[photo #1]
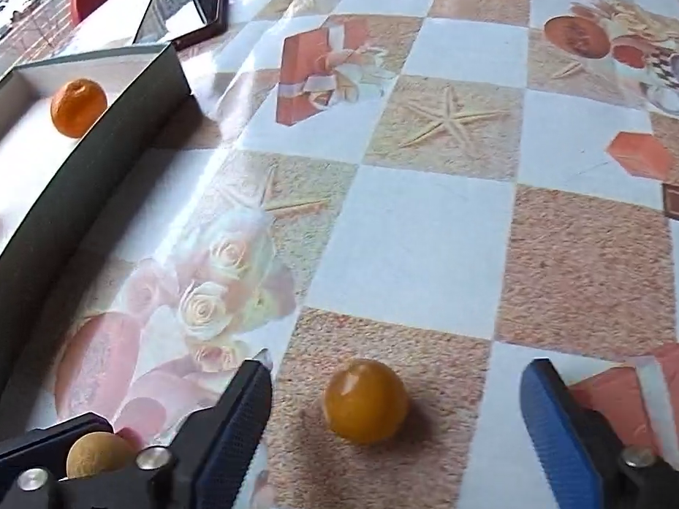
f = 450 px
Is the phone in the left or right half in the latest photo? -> left
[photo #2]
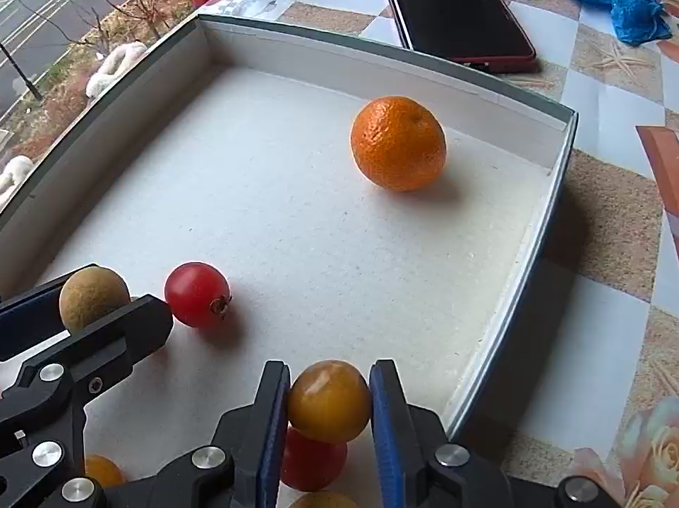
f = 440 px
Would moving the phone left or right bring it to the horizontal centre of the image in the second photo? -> left
